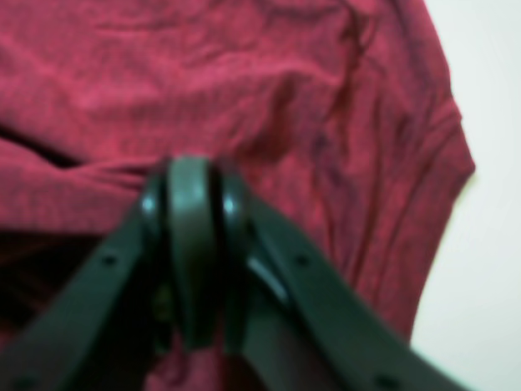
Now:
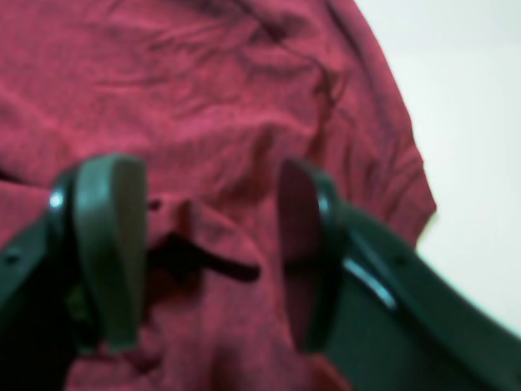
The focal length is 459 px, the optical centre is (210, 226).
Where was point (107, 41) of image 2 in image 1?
out of view
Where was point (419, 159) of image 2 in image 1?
[457, 113]
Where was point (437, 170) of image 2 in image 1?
[477, 127]
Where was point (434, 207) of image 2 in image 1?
[473, 167]
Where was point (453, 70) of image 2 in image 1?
[497, 15]
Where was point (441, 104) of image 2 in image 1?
[482, 53]
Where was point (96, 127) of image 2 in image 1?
[98, 75]
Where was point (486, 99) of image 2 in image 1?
out of view
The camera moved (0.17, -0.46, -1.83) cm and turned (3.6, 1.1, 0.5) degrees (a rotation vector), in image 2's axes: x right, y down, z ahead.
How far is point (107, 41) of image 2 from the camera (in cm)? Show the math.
In image 1: out of view, so can't triangulate
Depth ~ 22.4 cm
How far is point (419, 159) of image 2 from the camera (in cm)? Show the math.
In image 1: (457, 113)
Lens distortion: small
Corrected for the turn = (457, 113) rotated by (-3.6, -1.1, -0.5) degrees = (442, 142)
Disparity in x = 442 - 419 = 23 px
Pixels from centre = 442 - 210 = 232 px
Depth = (focal length * move right - pixels from centre * move ahead) / disparity = (459 * 0.17 - 232 * (-1.83)) / 23 = (78.03 - (-424.56)) / 23 = 502.59 / 23 = 21.9 cm
